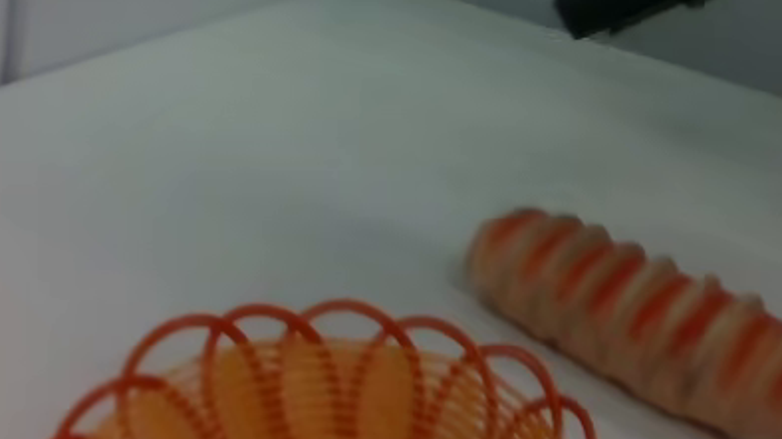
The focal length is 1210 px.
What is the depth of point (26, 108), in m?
0.597
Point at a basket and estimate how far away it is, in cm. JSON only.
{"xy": [306, 436], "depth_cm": 36.7}
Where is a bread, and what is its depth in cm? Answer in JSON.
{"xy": [646, 316], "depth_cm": 43.9}
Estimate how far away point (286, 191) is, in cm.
55.6
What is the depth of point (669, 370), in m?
0.427
